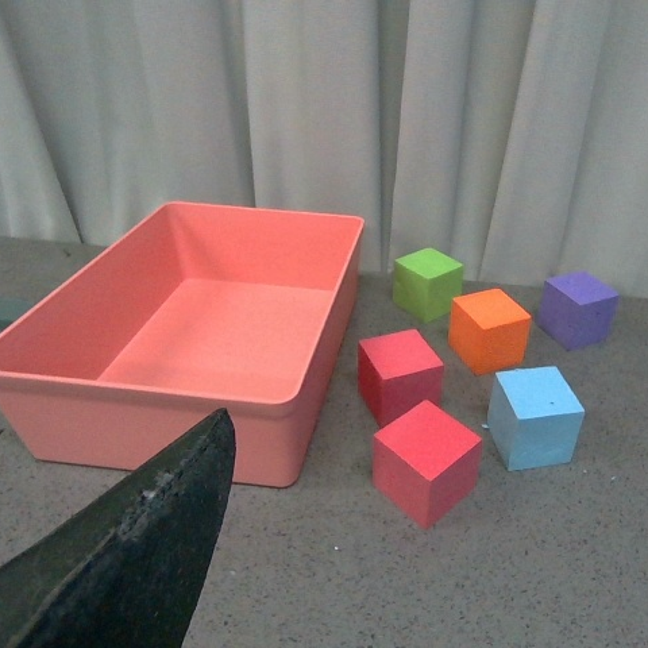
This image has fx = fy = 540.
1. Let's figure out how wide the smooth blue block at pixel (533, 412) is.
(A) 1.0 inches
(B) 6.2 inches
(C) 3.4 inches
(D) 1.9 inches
C
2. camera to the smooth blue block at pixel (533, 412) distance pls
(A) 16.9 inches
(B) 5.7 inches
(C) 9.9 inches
A
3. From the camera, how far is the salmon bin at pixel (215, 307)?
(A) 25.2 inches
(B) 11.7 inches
A
